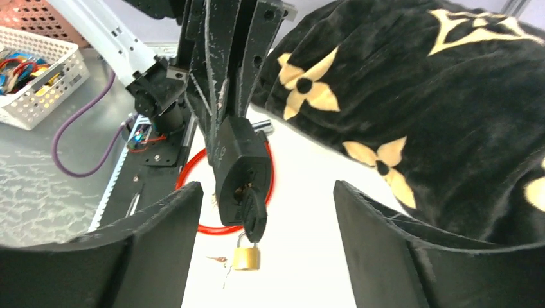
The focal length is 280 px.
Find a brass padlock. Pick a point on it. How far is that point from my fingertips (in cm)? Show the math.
Where the fingertips would meet: pixel (268, 186), depth ≈ 15.0 cm
Brass padlock: pixel (247, 256), depth ≈ 40.8 cm
Forward = object depth − fingertip depth = 40.8 − 15.0 = 25.8 cm
Right of the fingertips ≈ -3.4 cm
Down from the fingertips ≈ 13.4 cm
Straight-line distance = √(forward² + right² + down²) = √(25.8² + (-3.4)² + 13.4²) = 29.3 cm
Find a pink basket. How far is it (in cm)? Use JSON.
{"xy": [31, 16], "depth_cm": 66.7}
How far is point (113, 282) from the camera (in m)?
0.07
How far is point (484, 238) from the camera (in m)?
0.34
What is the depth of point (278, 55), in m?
0.53
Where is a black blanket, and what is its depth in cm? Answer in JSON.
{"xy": [403, 79], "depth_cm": 39.4}
